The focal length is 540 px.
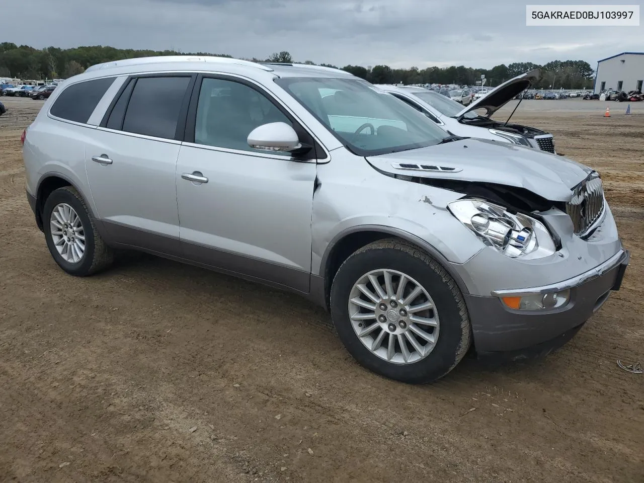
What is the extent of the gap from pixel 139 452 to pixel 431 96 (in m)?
8.83

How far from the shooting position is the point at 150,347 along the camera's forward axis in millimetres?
3738

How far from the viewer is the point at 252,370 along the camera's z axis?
11.3 ft

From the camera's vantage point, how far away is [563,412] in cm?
298

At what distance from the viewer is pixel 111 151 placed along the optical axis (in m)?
4.34

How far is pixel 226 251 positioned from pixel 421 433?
1840 millimetres

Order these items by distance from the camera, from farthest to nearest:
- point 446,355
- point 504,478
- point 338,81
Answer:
point 338,81, point 446,355, point 504,478

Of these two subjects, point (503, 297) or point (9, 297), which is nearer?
point (503, 297)

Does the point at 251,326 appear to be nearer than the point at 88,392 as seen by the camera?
No

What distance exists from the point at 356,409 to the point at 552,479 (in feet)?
3.38

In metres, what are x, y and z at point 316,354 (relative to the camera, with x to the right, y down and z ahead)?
(-0.04, 0.77, 3.65)

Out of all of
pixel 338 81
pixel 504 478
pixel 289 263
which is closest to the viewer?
pixel 504 478

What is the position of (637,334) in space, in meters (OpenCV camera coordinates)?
(2.29, 0.68, 3.91)

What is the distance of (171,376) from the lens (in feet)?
11.0

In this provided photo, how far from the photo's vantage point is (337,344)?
3.79 meters

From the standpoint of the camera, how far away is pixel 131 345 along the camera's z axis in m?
3.76

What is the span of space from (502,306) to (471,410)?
653mm

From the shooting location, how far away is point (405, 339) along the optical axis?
3.19 meters

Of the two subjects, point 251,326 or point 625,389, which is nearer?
point 625,389

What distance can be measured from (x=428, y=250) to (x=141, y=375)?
6.36 ft

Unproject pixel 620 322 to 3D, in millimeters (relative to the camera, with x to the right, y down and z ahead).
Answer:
(2282, 618, 4117)

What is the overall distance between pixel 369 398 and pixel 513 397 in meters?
0.84

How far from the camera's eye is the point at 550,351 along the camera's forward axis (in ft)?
9.94
